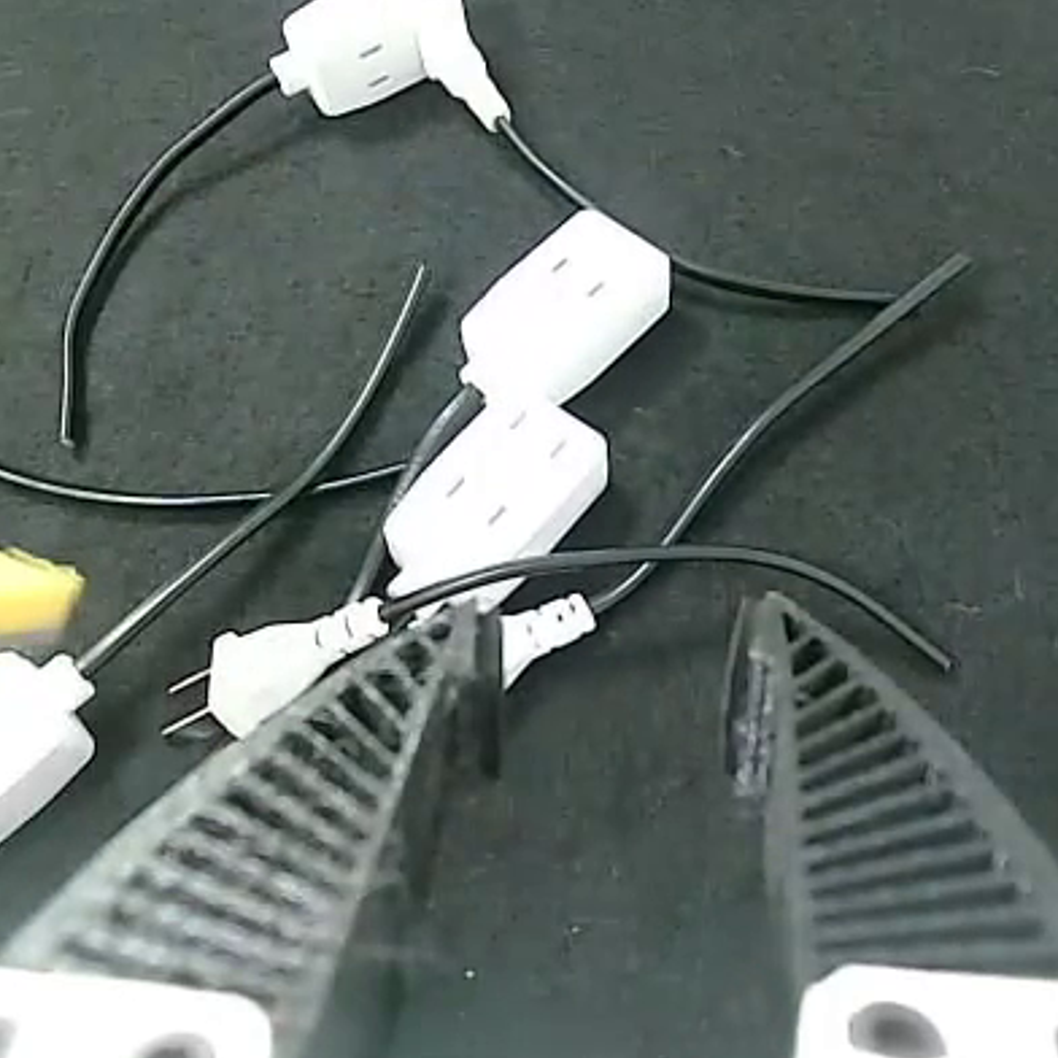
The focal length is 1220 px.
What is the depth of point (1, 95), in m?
0.377
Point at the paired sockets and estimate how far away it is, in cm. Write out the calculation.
Position in the image: (560, 303)
Edges: (480, 389), (645, 241)
Apparent size = √((645 − 480)² + (389 − 241)²) = 222 px
Physical size ≈ 5.4 cm
Distance from the camera = focal length × physical size / apparent size = 1220 × 5.4 / 222 = 29.7 cm
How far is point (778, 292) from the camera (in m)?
0.304
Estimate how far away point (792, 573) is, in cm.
26.6
